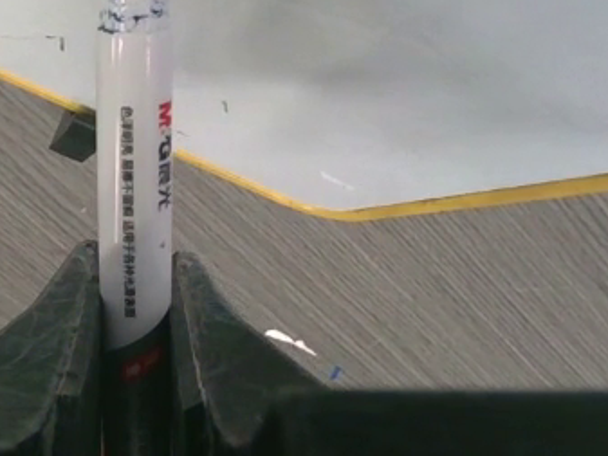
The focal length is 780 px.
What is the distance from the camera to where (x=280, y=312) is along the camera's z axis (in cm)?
34.2

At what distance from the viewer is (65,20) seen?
6.84 inches

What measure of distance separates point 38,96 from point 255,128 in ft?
0.270

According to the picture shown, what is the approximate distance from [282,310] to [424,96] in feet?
0.650

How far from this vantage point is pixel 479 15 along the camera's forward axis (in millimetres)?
122

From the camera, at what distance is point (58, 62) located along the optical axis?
8.02 inches

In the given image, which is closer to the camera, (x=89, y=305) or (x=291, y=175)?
(x=89, y=305)

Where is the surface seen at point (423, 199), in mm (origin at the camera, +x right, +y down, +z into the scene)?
(31, -8, 222)

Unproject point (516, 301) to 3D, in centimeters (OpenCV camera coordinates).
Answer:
(8.8, 3.1, 35.9)

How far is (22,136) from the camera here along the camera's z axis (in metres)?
0.274

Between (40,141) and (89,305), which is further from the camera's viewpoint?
(40,141)

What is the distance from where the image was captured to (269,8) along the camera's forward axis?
13.8cm

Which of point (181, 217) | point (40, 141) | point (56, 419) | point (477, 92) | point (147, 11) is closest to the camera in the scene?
point (56, 419)

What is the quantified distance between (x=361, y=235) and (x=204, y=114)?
0.431 ft

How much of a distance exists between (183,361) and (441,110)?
88 millimetres

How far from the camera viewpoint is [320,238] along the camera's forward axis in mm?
324

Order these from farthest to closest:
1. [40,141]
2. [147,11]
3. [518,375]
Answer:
[518,375], [40,141], [147,11]

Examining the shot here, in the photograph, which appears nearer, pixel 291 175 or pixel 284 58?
pixel 284 58

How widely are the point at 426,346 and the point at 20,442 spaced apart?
0.330 m

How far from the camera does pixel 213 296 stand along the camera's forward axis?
11.4cm

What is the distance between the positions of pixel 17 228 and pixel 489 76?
0.213 meters

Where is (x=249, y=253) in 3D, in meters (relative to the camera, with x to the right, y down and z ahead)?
(-0.023, 0.010, 0.322)

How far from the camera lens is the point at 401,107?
16.4 cm
